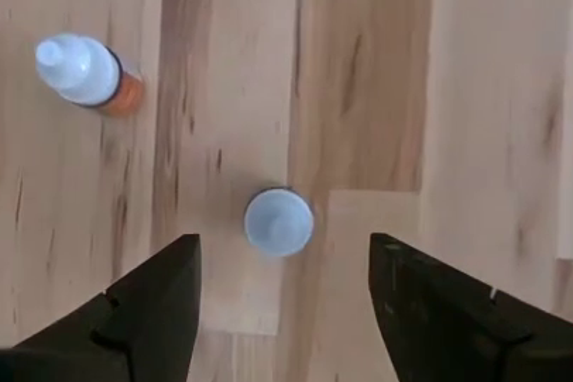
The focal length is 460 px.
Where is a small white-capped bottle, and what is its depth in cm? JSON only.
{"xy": [278, 223], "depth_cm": 11.0}
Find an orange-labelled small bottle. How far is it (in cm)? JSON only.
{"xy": [89, 74], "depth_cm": 11.4}
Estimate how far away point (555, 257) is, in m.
0.147
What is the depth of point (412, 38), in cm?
14.9
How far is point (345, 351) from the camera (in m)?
0.150
